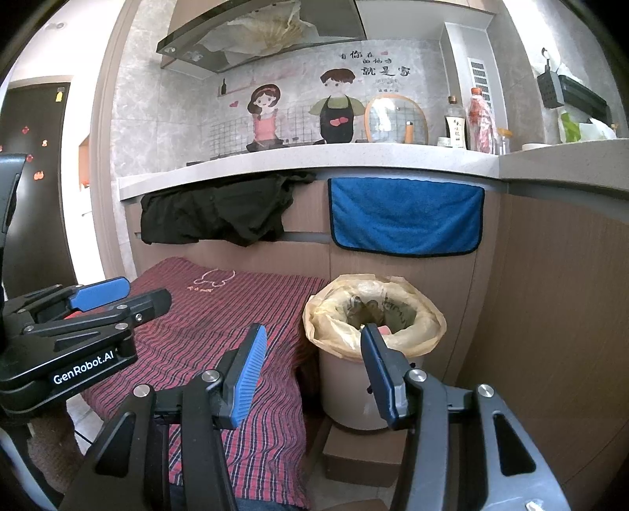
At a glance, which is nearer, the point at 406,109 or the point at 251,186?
the point at 251,186

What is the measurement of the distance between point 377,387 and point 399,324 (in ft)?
1.615

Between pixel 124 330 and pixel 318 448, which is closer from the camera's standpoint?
pixel 124 330

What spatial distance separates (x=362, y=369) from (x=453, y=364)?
415mm

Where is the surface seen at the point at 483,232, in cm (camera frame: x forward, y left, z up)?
(45.6, -39.7, 7.9)

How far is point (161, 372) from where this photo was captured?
299 millimetres

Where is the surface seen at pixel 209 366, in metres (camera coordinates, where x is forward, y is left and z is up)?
(0.326, 0.159, -0.154)

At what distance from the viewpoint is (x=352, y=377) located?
39.6 cm

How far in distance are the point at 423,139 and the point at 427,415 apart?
1107mm

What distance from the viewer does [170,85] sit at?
87.1 cm

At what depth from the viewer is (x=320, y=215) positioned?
1.883ft

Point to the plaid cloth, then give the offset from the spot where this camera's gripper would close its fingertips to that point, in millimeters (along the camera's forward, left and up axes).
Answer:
(220, 311), offset (355, 198, -59)

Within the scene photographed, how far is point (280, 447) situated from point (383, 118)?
107.4 cm

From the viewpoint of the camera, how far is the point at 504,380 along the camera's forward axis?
0.316 meters

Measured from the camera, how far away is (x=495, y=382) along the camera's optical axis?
0.357 meters

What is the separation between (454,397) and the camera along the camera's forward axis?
2.60 inches

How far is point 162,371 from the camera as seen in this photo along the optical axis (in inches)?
11.87

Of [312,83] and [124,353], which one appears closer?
[124,353]

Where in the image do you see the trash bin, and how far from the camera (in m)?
(354, 389), 0.407 m
